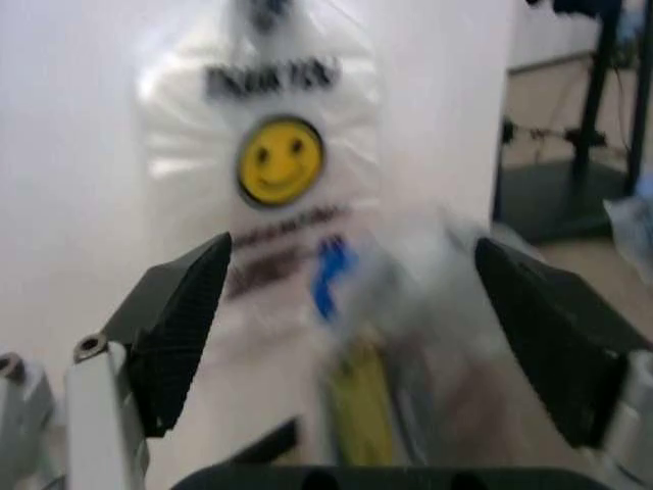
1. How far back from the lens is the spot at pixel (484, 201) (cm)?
The camera is 68.4 centimetres from the spot at pixel (484, 201).
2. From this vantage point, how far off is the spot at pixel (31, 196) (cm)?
The spot at pixel (31, 196) sits about 32.8 centimetres away.
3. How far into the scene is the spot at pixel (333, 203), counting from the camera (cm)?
The camera is 47.9 centimetres from the spot at pixel (333, 203).
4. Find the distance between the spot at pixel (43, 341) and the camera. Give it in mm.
Approximately 368 millimetres.
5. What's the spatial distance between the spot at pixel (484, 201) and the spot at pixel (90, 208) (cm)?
Around 67.4 centimetres.
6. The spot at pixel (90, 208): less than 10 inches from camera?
no
